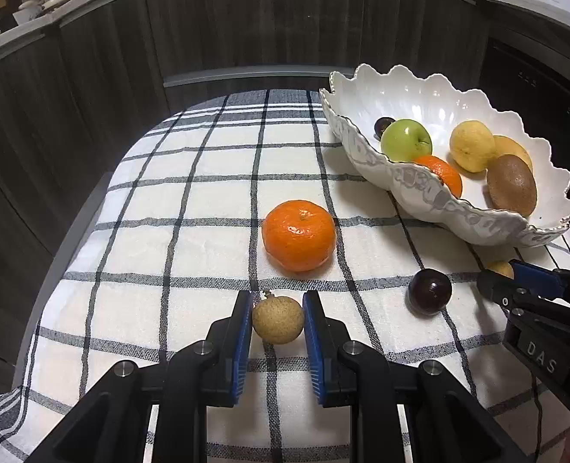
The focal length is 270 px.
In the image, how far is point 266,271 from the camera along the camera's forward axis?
0.173 meters

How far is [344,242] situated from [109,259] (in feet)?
0.604

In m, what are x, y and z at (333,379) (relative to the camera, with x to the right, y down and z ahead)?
(0.014, 0.043, 0.068)

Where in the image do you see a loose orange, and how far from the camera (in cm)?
(298,234), 15.1 cm

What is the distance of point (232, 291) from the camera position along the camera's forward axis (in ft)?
0.535

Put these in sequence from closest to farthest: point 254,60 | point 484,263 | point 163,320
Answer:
point 163,320 → point 484,263 → point 254,60

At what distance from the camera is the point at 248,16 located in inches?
20.95

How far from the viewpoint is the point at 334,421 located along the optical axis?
0.364 ft

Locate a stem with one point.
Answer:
[268, 293]

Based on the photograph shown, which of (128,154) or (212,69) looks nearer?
(128,154)

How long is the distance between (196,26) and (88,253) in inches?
27.48

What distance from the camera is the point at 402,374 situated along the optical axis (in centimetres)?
6.9

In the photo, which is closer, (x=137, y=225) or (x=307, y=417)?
(x=307, y=417)

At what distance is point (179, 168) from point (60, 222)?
797mm

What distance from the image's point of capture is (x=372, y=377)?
6.4 centimetres

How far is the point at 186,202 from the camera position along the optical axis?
0.710 ft

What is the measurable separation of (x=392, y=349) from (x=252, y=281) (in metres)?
0.098

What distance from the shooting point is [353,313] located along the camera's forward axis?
0.154 metres

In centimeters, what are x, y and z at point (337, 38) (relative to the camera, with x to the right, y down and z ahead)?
(15.0, -53.3, 58.1)
